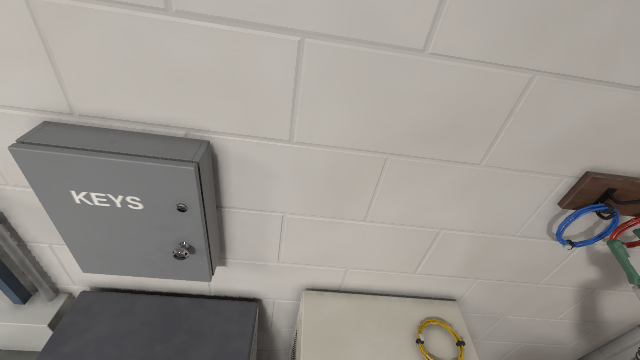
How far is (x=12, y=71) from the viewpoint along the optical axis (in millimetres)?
495

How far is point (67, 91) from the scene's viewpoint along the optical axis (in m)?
0.52

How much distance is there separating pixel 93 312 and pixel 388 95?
96.5 cm

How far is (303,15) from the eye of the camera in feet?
1.46

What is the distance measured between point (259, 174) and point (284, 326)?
0.70m

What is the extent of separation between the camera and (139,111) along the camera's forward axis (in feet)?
1.78

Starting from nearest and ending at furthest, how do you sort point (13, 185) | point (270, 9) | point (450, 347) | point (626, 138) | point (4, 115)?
point (270, 9)
point (4, 115)
point (626, 138)
point (13, 185)
point (450, 347)

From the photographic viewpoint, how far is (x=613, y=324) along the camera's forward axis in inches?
42.94

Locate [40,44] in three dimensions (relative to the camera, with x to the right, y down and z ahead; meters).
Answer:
(-0.442, -0.214, 0.469)

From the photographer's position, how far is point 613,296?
96.6 centimetres

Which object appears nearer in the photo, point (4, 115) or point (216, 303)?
point (4, 115)

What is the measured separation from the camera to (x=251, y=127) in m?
0.56

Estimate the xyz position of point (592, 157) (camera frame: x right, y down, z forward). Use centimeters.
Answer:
(56.6, -4.7, 61.6)

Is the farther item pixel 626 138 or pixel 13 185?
pixel 13 185

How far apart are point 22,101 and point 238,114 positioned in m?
0.38

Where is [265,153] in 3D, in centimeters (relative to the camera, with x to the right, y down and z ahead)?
(-11.1, -5.4, 60.3)

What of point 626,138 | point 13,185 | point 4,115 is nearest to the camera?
point 4,115

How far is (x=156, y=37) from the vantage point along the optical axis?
1.520ft

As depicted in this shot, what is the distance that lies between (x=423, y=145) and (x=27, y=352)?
133.8 cm

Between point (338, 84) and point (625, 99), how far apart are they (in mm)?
520

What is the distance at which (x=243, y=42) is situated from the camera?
469 mm

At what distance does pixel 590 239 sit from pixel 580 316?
55.1 centimetres
